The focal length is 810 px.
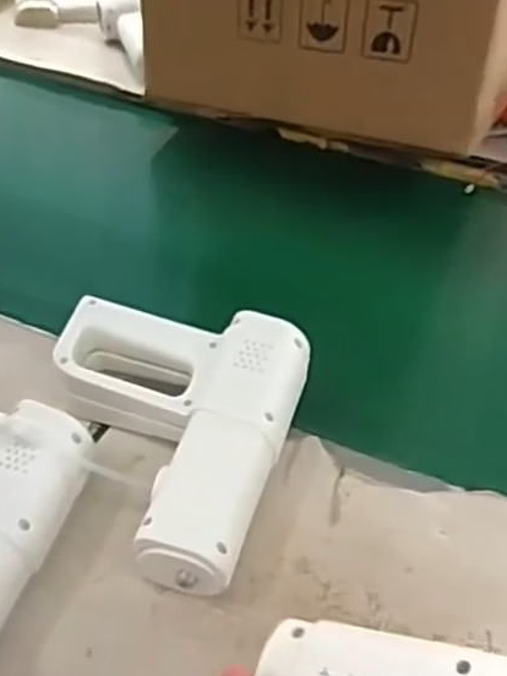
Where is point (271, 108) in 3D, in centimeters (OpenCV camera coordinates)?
(1.6, -23.4, 87.7)

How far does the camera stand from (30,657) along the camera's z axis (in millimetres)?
481

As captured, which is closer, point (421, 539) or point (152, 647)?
point (152, 647)

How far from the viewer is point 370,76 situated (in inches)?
32.44

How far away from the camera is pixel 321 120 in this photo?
864mm

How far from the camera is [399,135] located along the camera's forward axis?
33.24 inches

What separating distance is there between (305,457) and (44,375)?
0.776 feet

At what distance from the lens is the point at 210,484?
516 mm

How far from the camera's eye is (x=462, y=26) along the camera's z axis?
0.78 m

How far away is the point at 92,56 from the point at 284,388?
28.97 inches

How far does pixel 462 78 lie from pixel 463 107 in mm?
26

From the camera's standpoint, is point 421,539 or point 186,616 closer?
point 186,616

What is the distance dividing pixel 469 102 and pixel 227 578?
1.739 feet

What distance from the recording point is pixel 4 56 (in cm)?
114.9

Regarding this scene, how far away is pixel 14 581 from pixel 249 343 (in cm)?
23.6

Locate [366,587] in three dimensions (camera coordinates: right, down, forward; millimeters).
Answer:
(75, 166, 529)

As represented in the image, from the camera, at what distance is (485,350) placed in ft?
3.45

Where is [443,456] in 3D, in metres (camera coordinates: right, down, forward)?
(0.247, 0.157, 1.071)

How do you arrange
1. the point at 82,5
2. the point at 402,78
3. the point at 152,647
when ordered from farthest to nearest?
the point at 82,5 → the point at 402,78 → the point at 152,647

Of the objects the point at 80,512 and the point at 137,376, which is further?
the point at 137,376

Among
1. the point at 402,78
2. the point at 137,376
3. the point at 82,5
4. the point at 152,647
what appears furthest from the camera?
the point at 82,5

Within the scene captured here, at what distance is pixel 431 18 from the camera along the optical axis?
0.78 m

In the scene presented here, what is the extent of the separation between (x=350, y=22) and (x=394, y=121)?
0.10m
